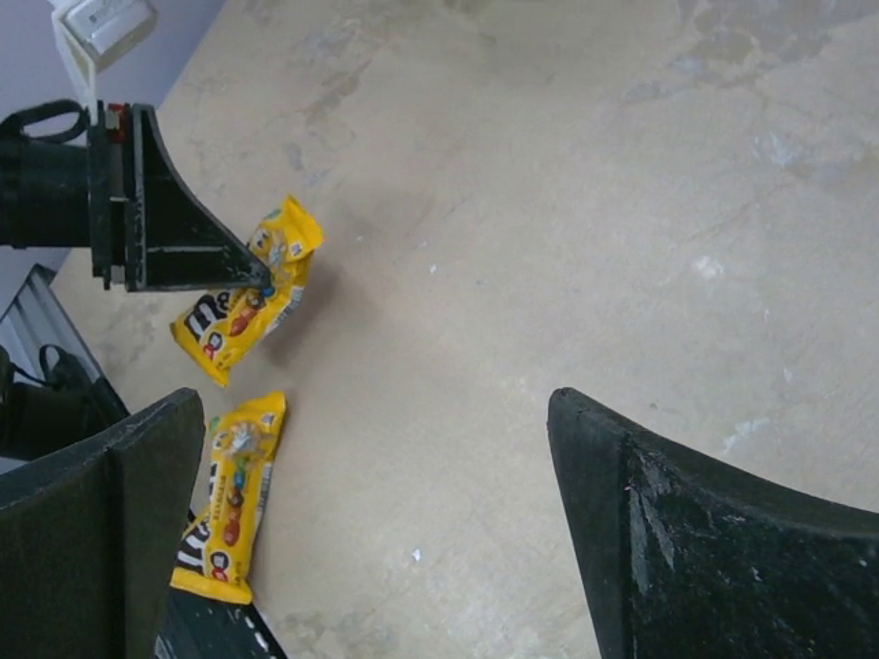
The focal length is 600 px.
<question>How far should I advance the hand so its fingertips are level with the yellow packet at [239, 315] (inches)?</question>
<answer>6</answer>
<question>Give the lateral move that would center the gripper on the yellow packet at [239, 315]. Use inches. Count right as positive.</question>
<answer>-3</answer>
